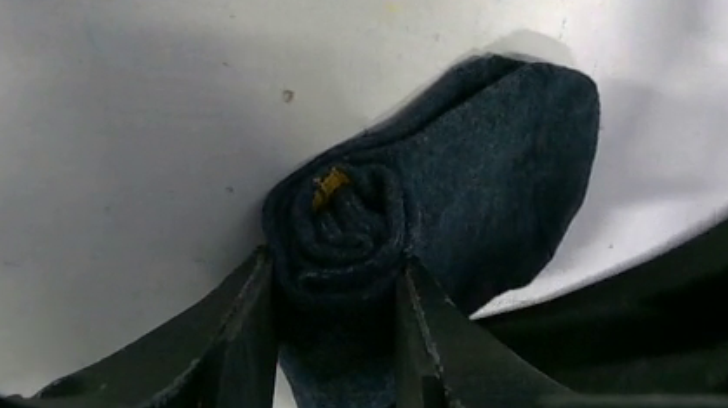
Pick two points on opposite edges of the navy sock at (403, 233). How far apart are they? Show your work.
Physical size ≈ 10.0 cm
Edge pixels: (292, 386), (532, 58)
Size in pixels = √((532 - 292)² + (386 - 58)²) = 406 px
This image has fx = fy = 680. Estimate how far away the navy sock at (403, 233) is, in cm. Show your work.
Depth = focal length · physical size / size in pixels = 680 · 10.0 / 406 = 16.7 cm
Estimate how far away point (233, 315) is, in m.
0.10
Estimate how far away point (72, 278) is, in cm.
13.0
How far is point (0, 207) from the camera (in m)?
0.12
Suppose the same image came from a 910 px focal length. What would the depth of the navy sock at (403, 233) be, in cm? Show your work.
Depth = focal length · physical size / size in pixels = 910 · 10.0 / 406 = 22.4 cm
